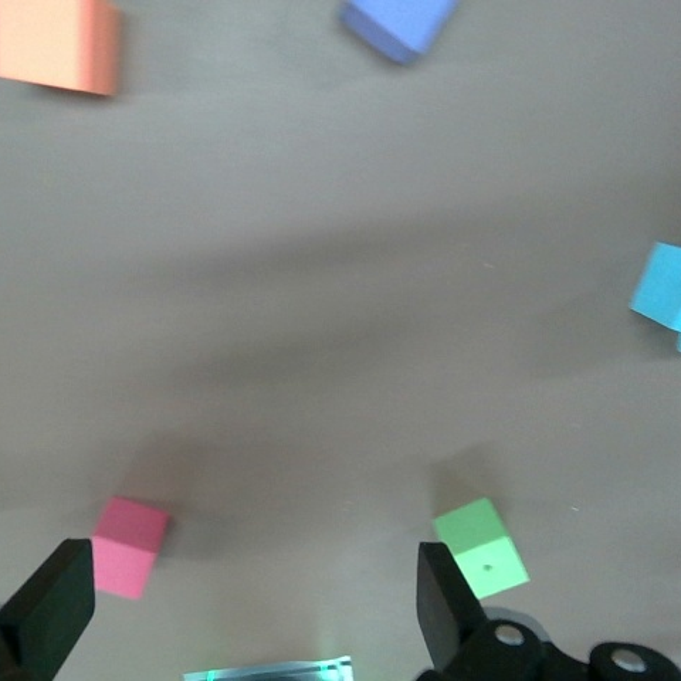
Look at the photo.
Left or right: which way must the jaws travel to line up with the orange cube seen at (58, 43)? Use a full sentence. The lateral correction needed for the orange cube seen at (58, 43) is to the left.
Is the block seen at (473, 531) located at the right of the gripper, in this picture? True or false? True
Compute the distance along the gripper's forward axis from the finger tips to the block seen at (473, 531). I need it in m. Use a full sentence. In the pointing direction, the distance still to close between the jaws and the block seen at (473, 531) is 0.347 metres.
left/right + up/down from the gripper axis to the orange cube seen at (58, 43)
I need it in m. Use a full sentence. Aligning the claw with the orange cube seen at (58, 43) in the tool frame takes 0.139 metres to the left and 0.239 metres up.
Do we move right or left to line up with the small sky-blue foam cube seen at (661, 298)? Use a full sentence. In this image, the small sky-blue foam cube seen at (661, 298) sits on the gripper's right.
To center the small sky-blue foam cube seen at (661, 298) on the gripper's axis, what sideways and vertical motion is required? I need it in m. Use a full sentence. The alignment correction needed for the small sky-blue foam cube seen at (661, 298) in the tool frame is 0.314 metres to the right and 0.076 metres up.
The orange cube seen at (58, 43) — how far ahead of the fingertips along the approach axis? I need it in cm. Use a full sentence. In the pointing direction, the distance still to close between the jaws and the orange cube seen at (58, 43) is 20.6 centimetres.
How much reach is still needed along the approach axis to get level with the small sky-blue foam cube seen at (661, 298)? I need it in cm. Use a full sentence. The forward offset of the small sky-blue foam cube seen at (661, 298) from the gripper's fingertips along the gripper's axis is 29.3 centimetres.
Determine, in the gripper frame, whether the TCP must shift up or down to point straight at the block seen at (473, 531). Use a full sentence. In the tool frame, the vertical direction toward the block seen at (473, 531) is down.
